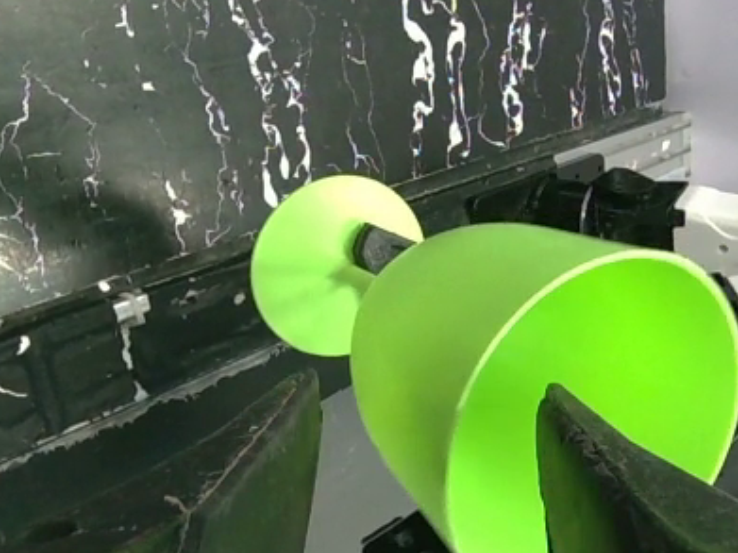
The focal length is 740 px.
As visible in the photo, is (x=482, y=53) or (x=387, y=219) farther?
(x=482, y=53)

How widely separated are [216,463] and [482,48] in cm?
54.7

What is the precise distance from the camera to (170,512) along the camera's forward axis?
0.081 metres

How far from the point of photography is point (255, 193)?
18.69 inches

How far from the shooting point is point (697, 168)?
0.838 m

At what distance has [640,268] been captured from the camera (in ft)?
0.556

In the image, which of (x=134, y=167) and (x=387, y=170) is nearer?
(x=134, y=167)

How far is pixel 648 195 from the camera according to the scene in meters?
0.560

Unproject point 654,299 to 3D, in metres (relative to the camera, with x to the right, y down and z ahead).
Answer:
(0.070, 0.005, 0.176)

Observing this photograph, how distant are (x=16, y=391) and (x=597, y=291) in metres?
0.325

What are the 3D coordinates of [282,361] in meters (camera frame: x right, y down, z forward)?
(-0.058, 0.058, 0.508)

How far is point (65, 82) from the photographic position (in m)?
0.390

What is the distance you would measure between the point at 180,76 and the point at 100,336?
15.3 cm

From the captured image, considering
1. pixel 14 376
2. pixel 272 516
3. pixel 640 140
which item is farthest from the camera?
pixel 640 140

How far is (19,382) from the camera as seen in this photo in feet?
1.312

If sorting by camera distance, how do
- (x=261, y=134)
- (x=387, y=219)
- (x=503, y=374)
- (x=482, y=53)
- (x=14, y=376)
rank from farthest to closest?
(x=482, y=53) > (x=261, y=134) > (x=14, y=376) > (x=387, y=219) > (x=503, y=374)

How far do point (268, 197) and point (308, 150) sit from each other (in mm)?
43

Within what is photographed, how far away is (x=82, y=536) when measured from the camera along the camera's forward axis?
7.0cm

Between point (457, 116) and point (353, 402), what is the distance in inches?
9.35

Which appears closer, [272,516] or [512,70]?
[272,516]

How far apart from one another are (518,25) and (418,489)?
53.5 centimetres

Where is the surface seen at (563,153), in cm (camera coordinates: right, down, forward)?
(18.3, -11.5, 68.5)

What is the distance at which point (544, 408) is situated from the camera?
0.131 metres
